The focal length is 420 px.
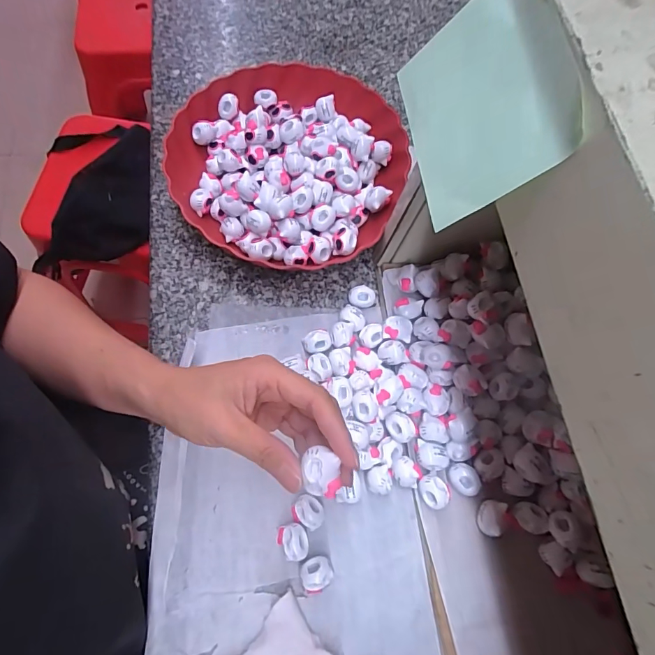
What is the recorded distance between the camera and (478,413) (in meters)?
0.370

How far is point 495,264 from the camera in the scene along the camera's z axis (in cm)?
39.4

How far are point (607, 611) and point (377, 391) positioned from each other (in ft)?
0.770

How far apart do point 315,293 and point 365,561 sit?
236mm

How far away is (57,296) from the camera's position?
1.061 ft

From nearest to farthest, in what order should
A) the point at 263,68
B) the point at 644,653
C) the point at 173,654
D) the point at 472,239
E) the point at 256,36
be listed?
the point at 644,653, the point at 173,654, the point at 472,239, the point at 263,68, the point at 256,36

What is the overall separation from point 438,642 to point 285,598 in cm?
11.9

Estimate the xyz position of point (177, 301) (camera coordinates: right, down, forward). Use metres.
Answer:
(-0.151, -0.026, 0.401)

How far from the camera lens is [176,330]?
0.390 metres

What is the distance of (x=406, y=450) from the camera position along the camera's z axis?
1.196 ft

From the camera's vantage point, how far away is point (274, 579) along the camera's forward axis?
13.11 inches

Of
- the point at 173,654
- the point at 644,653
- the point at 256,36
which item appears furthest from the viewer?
the point at 256,36

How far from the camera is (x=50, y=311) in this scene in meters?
0.303

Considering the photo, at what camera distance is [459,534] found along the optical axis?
0.355 metres

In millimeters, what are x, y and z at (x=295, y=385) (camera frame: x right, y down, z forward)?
(-19, 31, 233)

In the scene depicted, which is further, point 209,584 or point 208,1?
point 208,1

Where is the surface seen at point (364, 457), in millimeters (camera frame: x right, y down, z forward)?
(27, 105, 352)

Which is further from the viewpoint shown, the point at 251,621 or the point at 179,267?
the point at 179,267

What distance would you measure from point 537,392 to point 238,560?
0.903 ft

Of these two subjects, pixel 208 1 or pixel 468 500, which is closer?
pixel 468 500

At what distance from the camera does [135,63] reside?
3.000 ft

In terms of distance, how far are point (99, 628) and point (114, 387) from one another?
0.459 feet

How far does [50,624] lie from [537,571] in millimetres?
340
